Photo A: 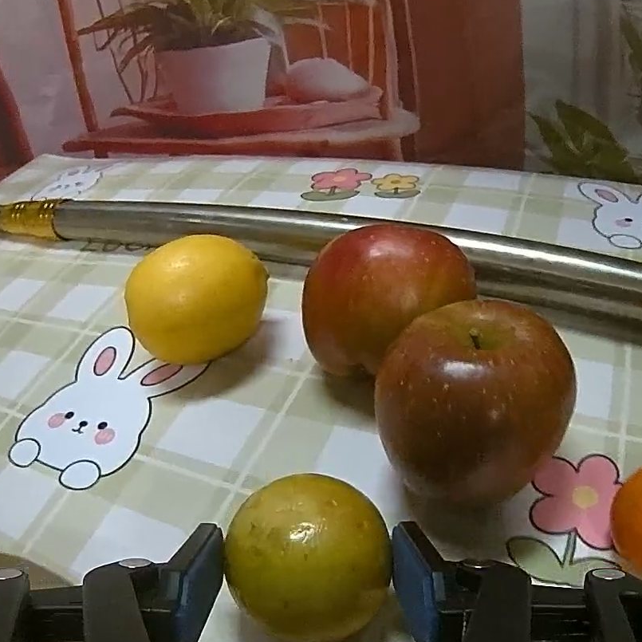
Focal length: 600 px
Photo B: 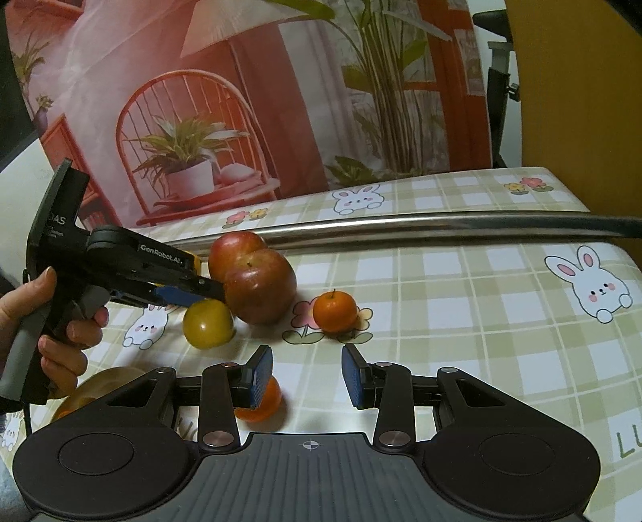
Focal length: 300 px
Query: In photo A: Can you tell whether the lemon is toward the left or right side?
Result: Left
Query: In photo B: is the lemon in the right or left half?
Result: Left
